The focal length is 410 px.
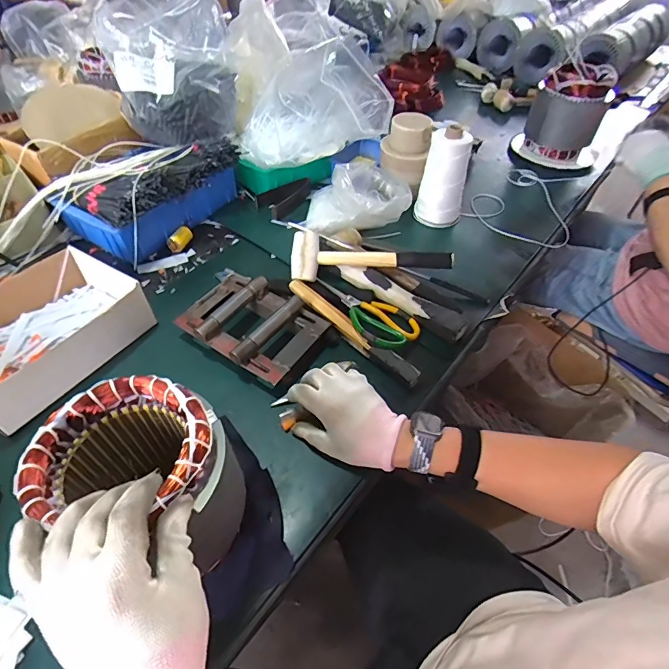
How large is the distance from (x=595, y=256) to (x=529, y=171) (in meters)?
0.30

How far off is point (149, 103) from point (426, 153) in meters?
0.53

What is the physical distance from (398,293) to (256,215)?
0.38m

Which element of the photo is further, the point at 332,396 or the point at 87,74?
the point at 87,74

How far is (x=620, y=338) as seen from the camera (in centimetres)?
104.3

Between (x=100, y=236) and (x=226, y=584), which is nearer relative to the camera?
(x=226, y=584)

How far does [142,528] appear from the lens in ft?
0.86

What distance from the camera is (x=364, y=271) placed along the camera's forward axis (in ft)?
2.24

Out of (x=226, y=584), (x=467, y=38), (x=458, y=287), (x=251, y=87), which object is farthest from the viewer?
(x=467, y=38)

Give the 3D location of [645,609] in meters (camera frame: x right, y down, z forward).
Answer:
(0.204, 0.181, 0.272)

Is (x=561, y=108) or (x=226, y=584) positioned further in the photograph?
(x=561, y=108)

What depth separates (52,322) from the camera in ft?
2.05

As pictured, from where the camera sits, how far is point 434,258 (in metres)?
0.67

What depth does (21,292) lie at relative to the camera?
2.082ft

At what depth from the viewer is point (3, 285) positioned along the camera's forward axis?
0.62 m

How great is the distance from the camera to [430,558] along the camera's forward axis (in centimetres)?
60.4

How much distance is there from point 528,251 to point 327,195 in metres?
0.40

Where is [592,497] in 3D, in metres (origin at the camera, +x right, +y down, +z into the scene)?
(0.254, 0.160, 0.406)

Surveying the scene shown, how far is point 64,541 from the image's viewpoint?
260 mm

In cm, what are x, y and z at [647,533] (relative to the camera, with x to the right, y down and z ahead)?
(25.6, 16.3, 33.7)

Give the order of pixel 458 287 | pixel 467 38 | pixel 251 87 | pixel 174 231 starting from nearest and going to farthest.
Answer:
pixel 458 287
pixel 174 231
pixel 251 87
pixel 467 38

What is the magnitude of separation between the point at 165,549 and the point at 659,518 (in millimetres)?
379

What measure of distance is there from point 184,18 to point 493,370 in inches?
41.67
